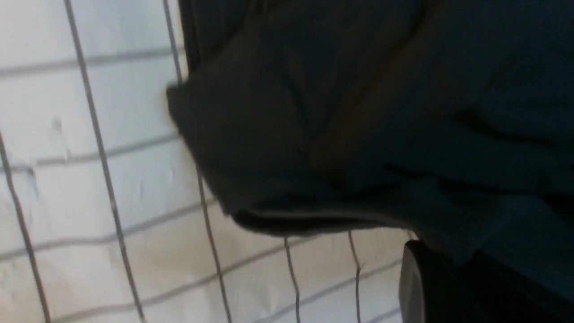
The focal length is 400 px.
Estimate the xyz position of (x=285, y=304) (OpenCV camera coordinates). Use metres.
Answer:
(-0.002, 0.096, 0.283)

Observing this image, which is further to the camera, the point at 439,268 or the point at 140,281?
the point at 140,281

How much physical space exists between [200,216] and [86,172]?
68mm

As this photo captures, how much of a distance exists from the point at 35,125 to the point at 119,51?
57 millimetres

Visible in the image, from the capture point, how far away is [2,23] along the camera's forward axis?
195mm

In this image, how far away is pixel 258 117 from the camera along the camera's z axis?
0.254m

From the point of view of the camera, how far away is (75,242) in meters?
0.223

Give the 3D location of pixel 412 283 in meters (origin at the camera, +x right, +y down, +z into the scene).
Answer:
(0.032, 0.031, 0.106)

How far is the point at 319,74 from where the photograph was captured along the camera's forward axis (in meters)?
0.259

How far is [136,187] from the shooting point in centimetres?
23.1

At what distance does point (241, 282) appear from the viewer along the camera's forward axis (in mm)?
267

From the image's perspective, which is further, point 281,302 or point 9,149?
point 281,302

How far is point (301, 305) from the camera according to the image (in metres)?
0.288

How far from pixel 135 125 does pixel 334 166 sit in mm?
121

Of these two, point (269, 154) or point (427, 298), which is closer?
point (427, 298)

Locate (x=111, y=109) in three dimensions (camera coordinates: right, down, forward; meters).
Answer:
(-0.096, -0.031, 0.220)

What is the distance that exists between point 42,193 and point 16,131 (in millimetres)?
34

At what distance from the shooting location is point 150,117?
229 mm

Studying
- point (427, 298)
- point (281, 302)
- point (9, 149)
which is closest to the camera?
point (427, 298)

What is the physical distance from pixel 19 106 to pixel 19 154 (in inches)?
0.94

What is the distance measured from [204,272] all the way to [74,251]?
75 mm

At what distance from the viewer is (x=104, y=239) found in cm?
22.9

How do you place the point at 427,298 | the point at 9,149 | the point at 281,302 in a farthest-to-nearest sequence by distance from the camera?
the point at 281,302 → the point at 9,149 → the point at 427,298
